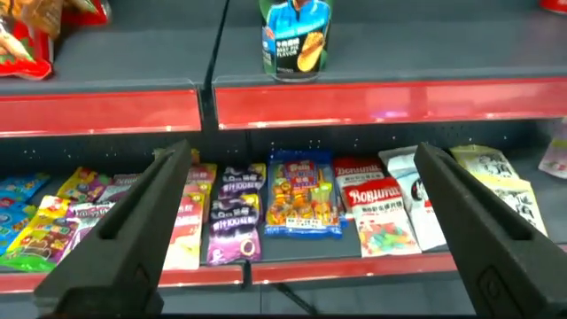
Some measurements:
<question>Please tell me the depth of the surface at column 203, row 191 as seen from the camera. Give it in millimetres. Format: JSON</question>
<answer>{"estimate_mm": 671}</answer>
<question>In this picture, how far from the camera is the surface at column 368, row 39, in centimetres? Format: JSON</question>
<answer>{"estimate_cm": 35.1}</answer>
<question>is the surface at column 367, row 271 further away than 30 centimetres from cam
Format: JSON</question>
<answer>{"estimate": true}</answer>
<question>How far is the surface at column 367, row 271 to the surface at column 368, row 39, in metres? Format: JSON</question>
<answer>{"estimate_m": 0.454}</answer>
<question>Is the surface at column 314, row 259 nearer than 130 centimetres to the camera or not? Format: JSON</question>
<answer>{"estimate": true}</answer>
